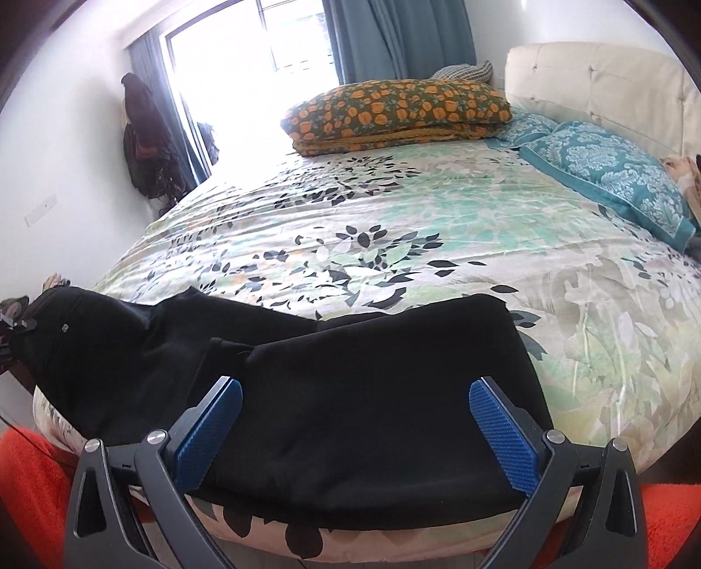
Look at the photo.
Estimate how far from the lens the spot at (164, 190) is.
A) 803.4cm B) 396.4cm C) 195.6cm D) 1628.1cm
C
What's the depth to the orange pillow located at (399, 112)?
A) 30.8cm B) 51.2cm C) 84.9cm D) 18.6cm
C
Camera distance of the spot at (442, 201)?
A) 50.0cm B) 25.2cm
A
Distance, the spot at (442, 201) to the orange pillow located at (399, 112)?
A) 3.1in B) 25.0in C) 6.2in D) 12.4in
B
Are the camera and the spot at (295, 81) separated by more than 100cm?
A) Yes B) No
A
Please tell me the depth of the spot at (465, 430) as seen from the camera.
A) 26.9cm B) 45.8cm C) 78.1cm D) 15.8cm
D
